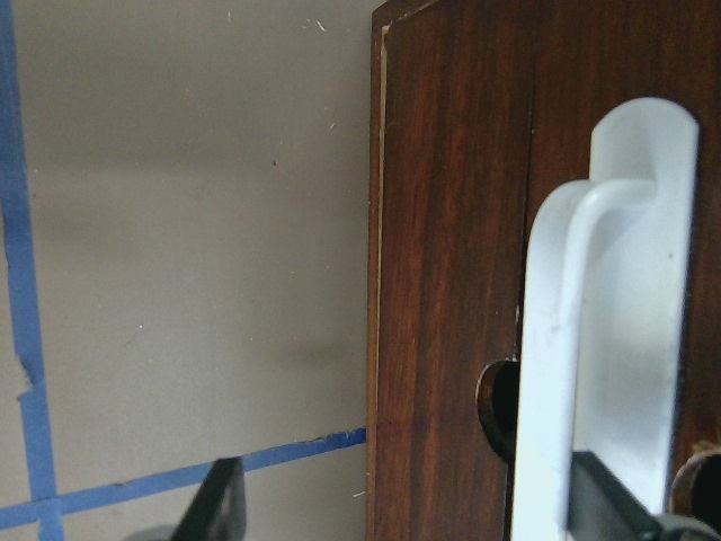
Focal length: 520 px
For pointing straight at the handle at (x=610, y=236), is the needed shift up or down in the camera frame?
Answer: up
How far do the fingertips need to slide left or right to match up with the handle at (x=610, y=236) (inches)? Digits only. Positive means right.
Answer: 2
